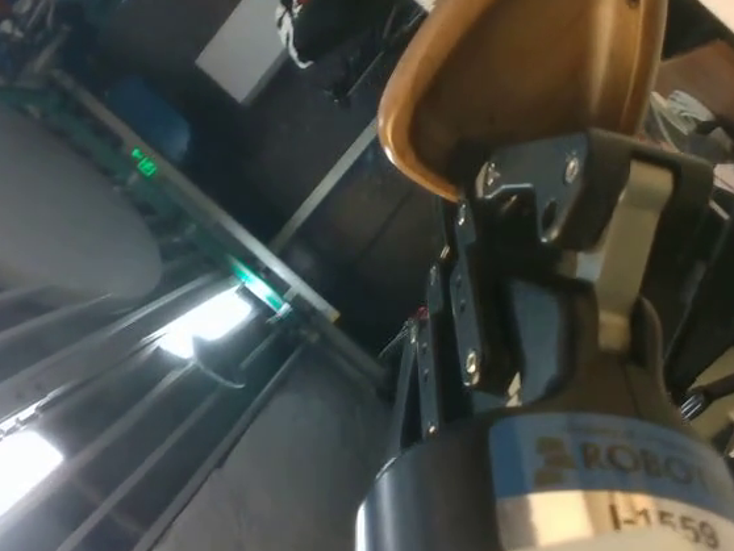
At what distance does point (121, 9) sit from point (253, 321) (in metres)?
1.824

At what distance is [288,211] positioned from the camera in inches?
185.21

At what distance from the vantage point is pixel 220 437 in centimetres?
332.7

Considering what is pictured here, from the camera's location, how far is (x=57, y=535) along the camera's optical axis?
239.6 centimetres

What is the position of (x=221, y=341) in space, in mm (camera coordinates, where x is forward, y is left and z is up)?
(3789, 687, -312)

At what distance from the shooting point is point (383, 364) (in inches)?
182.29

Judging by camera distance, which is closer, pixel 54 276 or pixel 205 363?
pixel 54 276

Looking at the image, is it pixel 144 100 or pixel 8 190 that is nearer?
pixel 8 190

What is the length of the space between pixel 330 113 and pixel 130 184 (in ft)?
3.812

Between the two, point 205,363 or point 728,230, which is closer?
point 728,230

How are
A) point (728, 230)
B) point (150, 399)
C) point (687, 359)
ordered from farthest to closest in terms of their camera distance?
1. point (150, 399)
2. point (687, 359)
3. point (728, 230)

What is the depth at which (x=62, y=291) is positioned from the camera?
3239mm

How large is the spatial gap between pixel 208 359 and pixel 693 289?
2799mm

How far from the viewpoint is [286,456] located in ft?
11.591

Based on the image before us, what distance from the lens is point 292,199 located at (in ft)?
15.366

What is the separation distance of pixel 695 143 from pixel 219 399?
277.6 cm

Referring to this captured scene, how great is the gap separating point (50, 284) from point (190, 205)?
1312mm

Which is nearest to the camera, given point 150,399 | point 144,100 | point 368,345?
point 150,399

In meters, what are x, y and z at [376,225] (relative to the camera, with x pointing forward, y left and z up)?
(4.682, -0.058, 0.293)

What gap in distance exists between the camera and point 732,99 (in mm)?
932

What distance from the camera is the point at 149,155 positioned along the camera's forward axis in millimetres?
4351

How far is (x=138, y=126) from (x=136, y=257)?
0.965 meters

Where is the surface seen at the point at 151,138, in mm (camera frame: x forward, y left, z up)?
(4469, 1185, 754)
